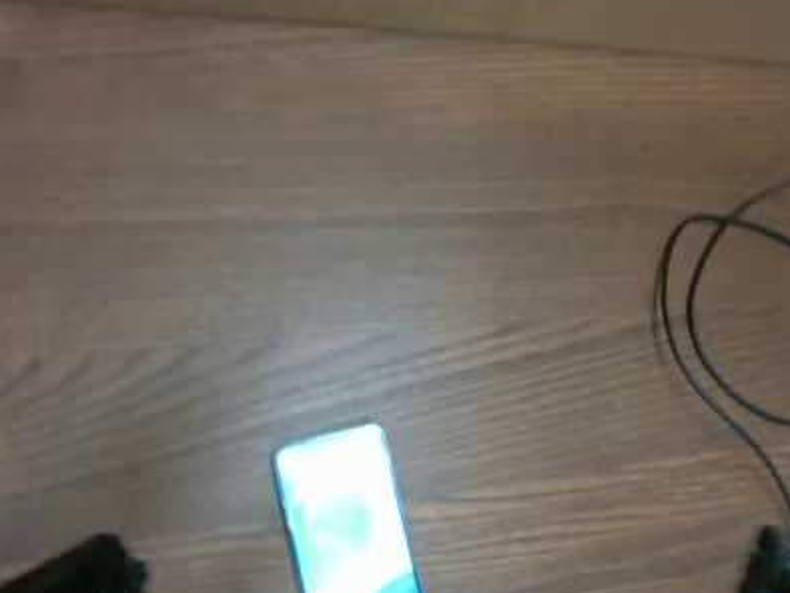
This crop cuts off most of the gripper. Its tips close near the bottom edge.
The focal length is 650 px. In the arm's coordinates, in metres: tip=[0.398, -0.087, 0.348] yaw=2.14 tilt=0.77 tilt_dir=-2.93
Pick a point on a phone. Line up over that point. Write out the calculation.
Phone: pixel (335, 477)
Spot straight below the gripper: (268, 525)
Gap right in the picture ≈ 0.040 m
Gap up in the picture ≈ 0.031 m
Picture right, in the arm's axes = (cos(yaw), sin(yaw)) = (cos(2.14), sin(2.14)) = (-0.539, 0.842)
Picture up, in the arm's axes = (-sin(yaw), cos(yaw)) = (-0.842, -0.539)
Move = gap right × picture right + gap up × picture up = 0.040 × (-0.539, 0.842) + 0.031 × (-0.842, -0.539) = (-0.048, 0.017) m
New position = tip + move = (0.398, -0.087) + (-0.048, 0.017) = (0.350, -0.070) m
Length of the move = √((-0.048)² + 0.017²) = 0.051 m
Lined up before the move (within 0.02 m)? 0.051 ≥ 0.02, so no
